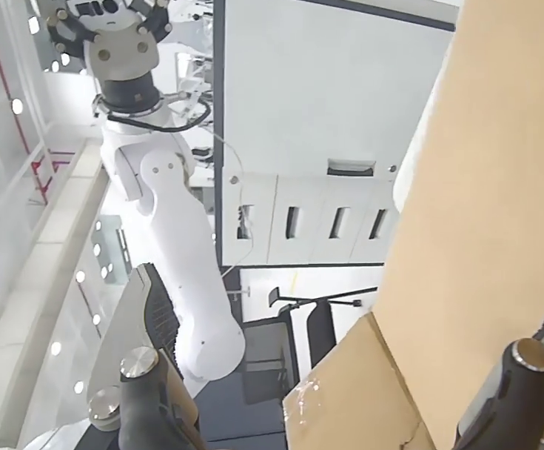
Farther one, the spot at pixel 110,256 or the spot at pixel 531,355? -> spot at pixel 110,256
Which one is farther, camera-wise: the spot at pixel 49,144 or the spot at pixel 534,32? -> spot at pixel 49,144
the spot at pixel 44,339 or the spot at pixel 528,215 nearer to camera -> spot at pixel 528,215
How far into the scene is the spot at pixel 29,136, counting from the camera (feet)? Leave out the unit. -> 16.5
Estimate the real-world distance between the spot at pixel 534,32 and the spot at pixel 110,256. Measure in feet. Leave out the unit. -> 19.6
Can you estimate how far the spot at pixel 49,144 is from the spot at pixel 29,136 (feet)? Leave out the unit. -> 0.9
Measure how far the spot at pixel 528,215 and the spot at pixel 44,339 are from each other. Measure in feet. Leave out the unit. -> 18.1
